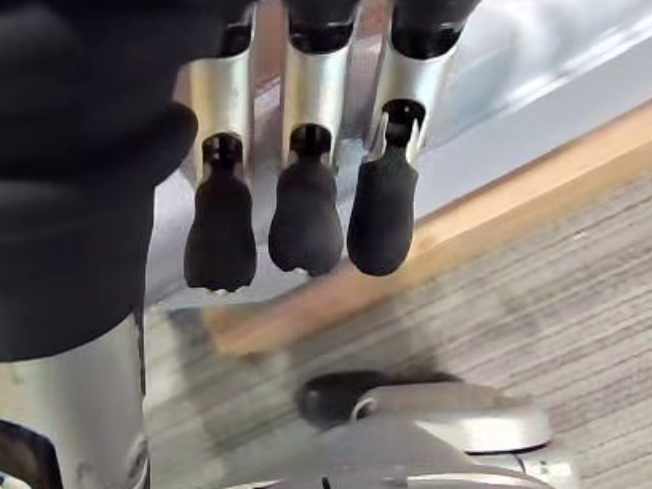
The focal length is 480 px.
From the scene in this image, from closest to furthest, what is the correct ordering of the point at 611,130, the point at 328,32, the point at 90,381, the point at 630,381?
the point at 90,381, the point at 328,32, the point at 611,130, the point at 630,381

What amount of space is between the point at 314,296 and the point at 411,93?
36.9cm

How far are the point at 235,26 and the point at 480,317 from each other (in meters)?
0.537

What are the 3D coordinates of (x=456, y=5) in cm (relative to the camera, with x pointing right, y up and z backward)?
(2.2, 4.1, -8.7)

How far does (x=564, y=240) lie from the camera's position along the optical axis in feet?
1.901

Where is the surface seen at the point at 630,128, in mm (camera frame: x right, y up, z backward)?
(237, 92, -427)

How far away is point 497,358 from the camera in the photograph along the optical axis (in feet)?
1.856

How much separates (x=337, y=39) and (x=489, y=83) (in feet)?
0.228

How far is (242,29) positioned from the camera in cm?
9.5

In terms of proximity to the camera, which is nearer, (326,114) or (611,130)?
(326,114)

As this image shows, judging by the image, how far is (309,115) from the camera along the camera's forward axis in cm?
11.9

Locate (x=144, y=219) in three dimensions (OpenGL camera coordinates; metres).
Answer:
(-0.023, 0.003, -0.060)

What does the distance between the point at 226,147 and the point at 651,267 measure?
0.576 m

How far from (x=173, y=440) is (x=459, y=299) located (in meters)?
0.395

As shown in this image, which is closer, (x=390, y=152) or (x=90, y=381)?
(x=90, y=381)

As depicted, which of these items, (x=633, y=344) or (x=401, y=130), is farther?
(x=633, y=344)

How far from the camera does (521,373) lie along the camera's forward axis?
1.840ft

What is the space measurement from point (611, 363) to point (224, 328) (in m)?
0.401

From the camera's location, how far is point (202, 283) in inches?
4.53

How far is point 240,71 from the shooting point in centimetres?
10.6

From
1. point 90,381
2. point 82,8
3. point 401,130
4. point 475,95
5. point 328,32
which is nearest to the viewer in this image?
point 82,8

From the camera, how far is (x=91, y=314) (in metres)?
0.058

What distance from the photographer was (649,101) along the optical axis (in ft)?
1.365
